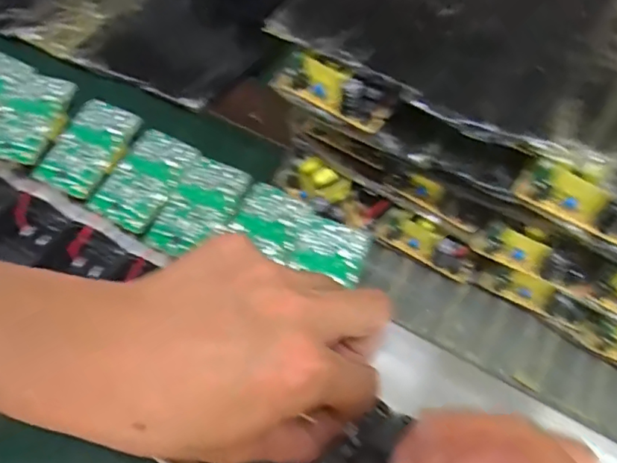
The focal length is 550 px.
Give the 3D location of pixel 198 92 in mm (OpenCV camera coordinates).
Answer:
(-90, -112, 443)

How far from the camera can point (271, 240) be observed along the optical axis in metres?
0.303

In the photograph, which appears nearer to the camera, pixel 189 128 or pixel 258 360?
pixel 258 360

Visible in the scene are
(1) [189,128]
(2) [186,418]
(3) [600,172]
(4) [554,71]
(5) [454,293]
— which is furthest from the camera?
(1) [189,128]

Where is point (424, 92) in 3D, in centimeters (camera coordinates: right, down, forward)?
(5.9, -7.0, 27.6)

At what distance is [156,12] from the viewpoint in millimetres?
483

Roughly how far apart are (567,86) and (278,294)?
0.182m

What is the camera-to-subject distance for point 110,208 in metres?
0.315

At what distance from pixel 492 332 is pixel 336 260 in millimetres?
122

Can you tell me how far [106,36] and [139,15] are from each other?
0.037 metres

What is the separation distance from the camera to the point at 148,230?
30.5cm

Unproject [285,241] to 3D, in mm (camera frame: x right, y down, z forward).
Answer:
(-13, 6, 302)

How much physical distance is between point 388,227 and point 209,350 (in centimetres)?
19.1

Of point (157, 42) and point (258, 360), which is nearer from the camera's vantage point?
point (258, 360)

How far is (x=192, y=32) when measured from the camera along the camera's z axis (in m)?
0.474

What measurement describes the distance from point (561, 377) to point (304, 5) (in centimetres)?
26.5

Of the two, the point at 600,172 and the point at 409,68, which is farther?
the point at 409,68

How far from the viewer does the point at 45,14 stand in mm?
486

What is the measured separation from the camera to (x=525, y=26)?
0.980 feet

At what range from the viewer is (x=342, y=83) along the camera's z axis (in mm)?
292

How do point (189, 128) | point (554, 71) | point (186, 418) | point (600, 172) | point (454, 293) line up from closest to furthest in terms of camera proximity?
point (186, 418) → point (600, 172) → point (554, 71) → point (454, 293) → point (189, 128)

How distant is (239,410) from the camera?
0.197 metres

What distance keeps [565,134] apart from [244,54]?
280 millimetres
